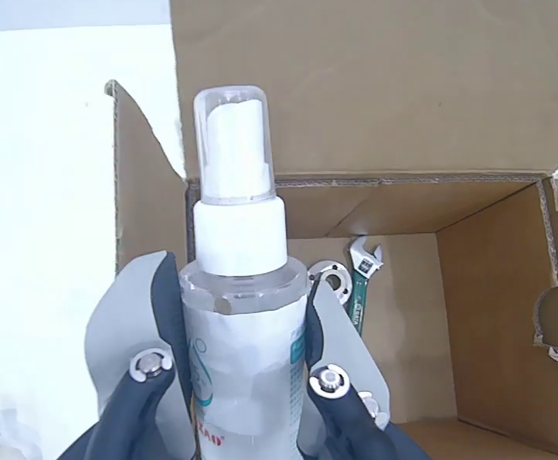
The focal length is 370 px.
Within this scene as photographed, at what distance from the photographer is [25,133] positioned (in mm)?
398

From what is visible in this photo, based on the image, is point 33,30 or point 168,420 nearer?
point 168,420

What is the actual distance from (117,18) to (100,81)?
11.6 centimetres

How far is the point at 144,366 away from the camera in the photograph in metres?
0.081

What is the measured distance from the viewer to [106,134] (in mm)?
419

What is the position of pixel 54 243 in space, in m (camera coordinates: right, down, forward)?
(-0.245, 0.012, 0.385)

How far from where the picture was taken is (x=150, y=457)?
72 mm

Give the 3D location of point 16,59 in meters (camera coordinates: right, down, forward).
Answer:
(-0.292, -0.193, 0.410)

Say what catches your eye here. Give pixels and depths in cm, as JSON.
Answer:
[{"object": "bottle", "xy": [238, 228], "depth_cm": 9.7}]

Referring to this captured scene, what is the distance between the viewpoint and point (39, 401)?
0.349 metres

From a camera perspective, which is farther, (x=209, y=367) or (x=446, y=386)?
(x=446, y=386)

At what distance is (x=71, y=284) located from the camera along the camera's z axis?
0.381 metres

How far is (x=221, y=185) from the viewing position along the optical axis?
99mm

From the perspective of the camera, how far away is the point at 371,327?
362 mm

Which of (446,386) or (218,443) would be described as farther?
(446,386)

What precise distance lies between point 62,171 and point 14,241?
0.093 meters

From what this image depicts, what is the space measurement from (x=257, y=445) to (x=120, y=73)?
1.459 feet

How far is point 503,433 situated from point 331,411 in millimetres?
314
